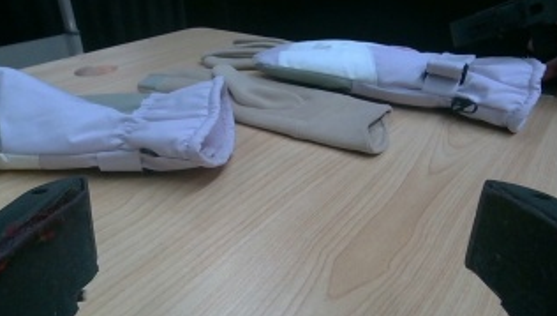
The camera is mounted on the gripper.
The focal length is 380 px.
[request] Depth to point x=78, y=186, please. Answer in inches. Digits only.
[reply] 3.0
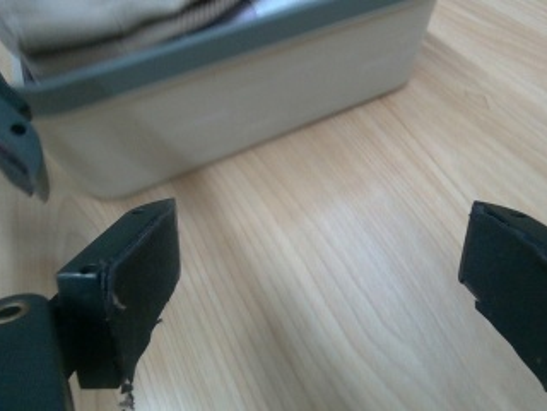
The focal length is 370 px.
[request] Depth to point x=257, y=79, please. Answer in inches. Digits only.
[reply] 7.8
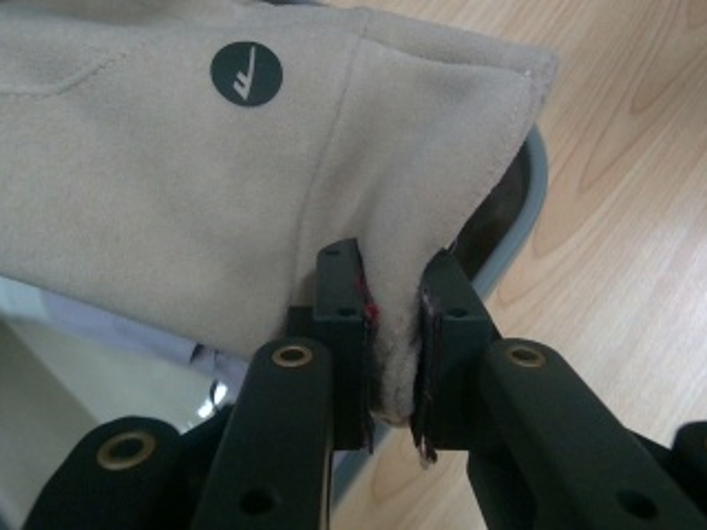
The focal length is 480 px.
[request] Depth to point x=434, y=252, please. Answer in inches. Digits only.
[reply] 3.9
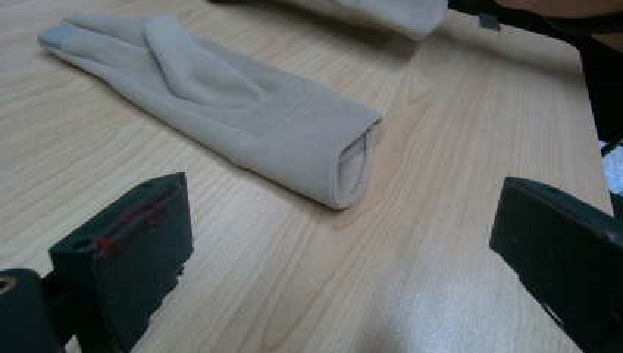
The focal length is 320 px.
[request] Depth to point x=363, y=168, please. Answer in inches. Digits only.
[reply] 6.8
